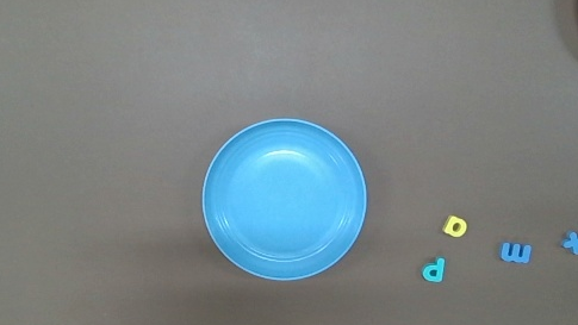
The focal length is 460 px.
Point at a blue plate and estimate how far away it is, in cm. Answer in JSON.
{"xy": [285, 186], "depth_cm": 57.1}
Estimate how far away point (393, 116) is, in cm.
56.7
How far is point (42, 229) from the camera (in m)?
0.590
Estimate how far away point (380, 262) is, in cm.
59.1
